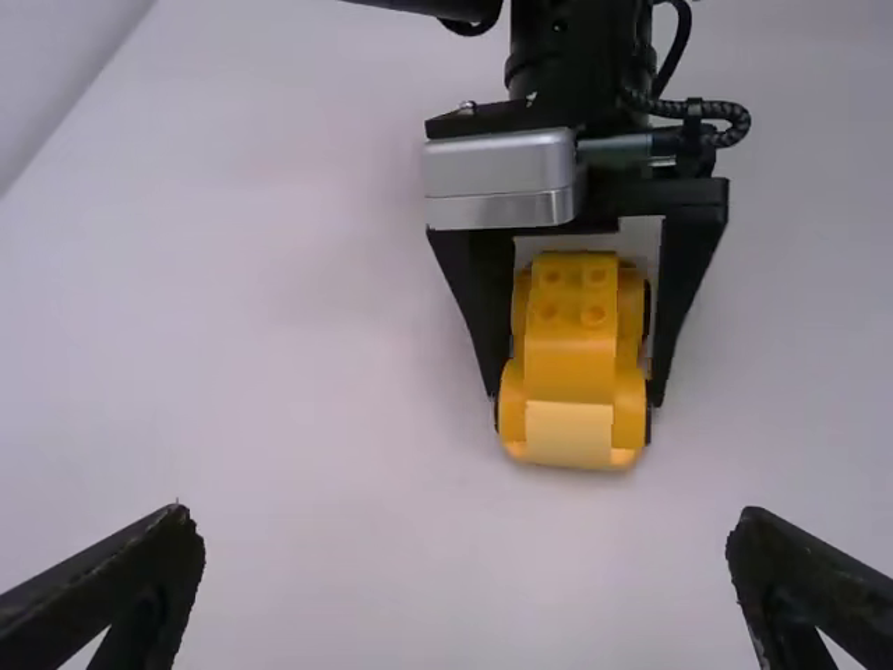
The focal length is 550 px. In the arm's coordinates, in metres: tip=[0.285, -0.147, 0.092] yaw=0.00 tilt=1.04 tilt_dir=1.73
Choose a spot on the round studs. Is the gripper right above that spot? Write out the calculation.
Round studs: pixel (597, 314)
Where the gripper would land: (552, 614)
Gap right in the image ≈ 0.031 m
Gap up in the image ≈ 0.089 m
Image right, in the arm's axes = (cos(yaw), sin(yaw)) = (cos(0.00), sin(0.00)) = (1.000, 0.000)
Image up, in the arm's axes = (-sin(yaw), cos(yaw)) = (0.000, 1.000)
Move = gap right * image right + gap up * image up = 0.031 * (1.000, 0.000) + 0.089 * (0.000, 1.000) = (0.031, 0.089) m
Target = tip + move = (0.285, -0.147) + (0.031, 0.089) = (0.316, -0.058) m
Length of the move = sqrt(0.031^2 + 0.089^2) = 0.094 m
Lined up (within 0.02 m)? 0.094 >= 0.02, so no
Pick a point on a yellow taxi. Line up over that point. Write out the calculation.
Yellow taxi: pixel (574, 349)
Where the gripper would land: (552, 614)
Gap right in the image ≈ 0.022 m
Gap up in the image ≈ 0.078 m
Image right, in the arm's axes = (cos(yaw), sin(yaw)) = (cos(0.00), sin(0.00)) = (1.000, 0.000)
Image up, in the arm's axes = (-sin(yaw), cos(yaw)) = (0.000, 1.000)
Move = gap right * image right + gap up * image up = 0.022 * (1.000, 0.000) + 0.078 * (0.000, 1.000) = (0.022, 0.078) m
Target = tip + move = (0.285, -0.147) + (0.022, 0.078) = (0.307, -0.069) m
Length of the move = sqrt(0.022^2 + 0.078^2) = 0.081 m
Lined up already (within 0.02 m)? 0.081 >= 0.02, so no
